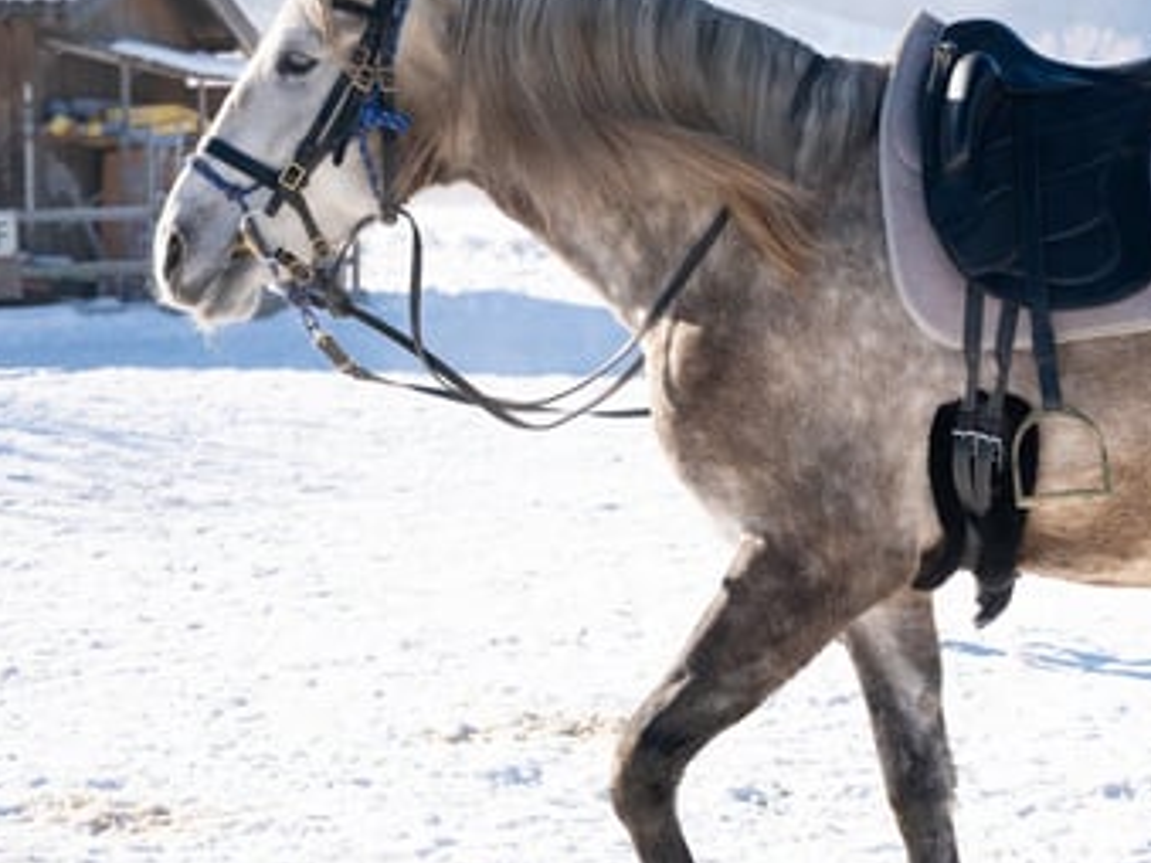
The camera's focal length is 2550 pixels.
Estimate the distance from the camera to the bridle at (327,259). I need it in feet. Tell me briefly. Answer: Roughly 14.3 ft from the viewpoint.
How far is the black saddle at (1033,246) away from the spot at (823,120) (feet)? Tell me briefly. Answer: About 1.4 ft, straight-line.
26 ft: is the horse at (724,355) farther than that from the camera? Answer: no
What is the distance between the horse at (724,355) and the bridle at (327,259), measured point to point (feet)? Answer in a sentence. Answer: It comes to 2.6 ft.
